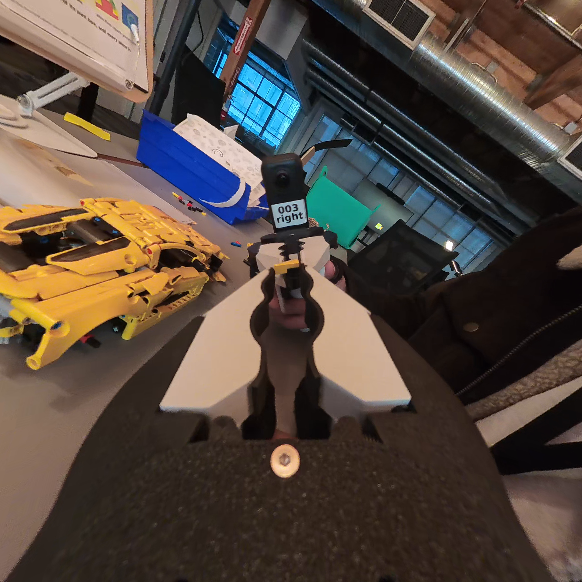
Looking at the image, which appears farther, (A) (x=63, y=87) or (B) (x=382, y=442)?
(A) (x=63, y=87)

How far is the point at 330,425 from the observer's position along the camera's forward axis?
0.704 feet

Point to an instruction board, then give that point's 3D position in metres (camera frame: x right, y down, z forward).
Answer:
[78,38], at (-0.275, -0.328, 0.317)

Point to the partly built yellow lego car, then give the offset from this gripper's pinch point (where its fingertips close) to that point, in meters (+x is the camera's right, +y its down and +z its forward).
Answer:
(94, 267), offset (-0.128, -0.001, 0.007)

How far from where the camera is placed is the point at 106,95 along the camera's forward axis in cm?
330.4

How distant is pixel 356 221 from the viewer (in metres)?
1.431

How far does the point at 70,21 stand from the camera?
1.001 feet

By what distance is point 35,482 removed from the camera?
11.3 centimetres

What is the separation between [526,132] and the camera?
2.732m

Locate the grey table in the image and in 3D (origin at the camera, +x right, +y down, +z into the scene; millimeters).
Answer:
(63, 409), at (-129, 67, 138)

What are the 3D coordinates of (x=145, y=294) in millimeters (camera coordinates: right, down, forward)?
(-113, 3, 189)

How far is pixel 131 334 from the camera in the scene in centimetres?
19.3

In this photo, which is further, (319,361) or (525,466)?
(525,466)

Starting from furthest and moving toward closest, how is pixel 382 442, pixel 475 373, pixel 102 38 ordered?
1. pixel 102 38
2. pixel 475 373
3. pixel 382 442

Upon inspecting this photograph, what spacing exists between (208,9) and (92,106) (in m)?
4.287

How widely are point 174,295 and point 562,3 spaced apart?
4.290 meters

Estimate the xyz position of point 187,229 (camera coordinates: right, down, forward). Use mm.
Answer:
(-137, -82, 323)

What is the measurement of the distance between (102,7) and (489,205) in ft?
20.936

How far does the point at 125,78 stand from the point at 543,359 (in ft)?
2.071

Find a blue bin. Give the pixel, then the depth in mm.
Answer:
[188, 176], 548 mm

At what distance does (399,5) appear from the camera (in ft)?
8.304
